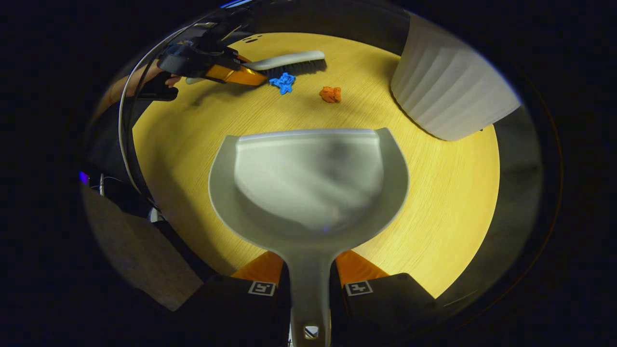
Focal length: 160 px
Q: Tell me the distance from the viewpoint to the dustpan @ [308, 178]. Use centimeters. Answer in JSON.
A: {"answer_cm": 18.0}
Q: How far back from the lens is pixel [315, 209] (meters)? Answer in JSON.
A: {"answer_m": 0.167}
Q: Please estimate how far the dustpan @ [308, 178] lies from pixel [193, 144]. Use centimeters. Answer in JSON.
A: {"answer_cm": 23.7}
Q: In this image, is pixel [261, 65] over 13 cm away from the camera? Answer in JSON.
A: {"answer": true}
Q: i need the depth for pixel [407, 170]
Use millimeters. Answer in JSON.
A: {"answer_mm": 131}
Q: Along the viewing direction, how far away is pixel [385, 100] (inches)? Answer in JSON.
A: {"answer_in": 8.8}
